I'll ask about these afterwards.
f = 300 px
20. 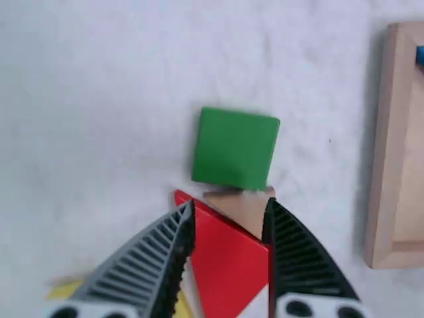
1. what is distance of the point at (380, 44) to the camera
about 12.9 centimeters
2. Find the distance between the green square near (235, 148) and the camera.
about 13.4 centimeters
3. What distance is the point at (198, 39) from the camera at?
about 12.9 centimeters
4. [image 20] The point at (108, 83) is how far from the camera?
about 13.4 centimeters
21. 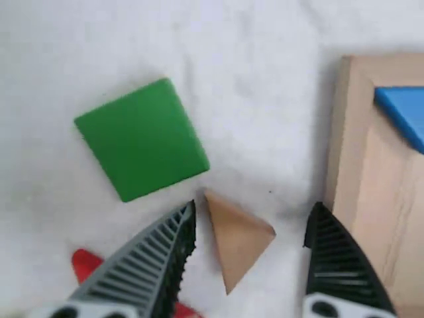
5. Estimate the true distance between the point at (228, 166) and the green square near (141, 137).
about 3.5 centimeters
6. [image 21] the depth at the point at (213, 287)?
about 13.5 centimeters
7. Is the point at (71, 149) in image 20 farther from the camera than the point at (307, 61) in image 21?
yes
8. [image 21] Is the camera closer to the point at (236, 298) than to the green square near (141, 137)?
no
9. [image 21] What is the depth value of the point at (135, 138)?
about 10.4 centimeters
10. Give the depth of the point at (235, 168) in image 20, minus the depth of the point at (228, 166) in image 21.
2.0 centimeters
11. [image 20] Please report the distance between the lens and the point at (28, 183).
about 14.8 centimeters
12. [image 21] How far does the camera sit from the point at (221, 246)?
about 11.7 centimeters
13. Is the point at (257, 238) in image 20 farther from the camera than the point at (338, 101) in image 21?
yes
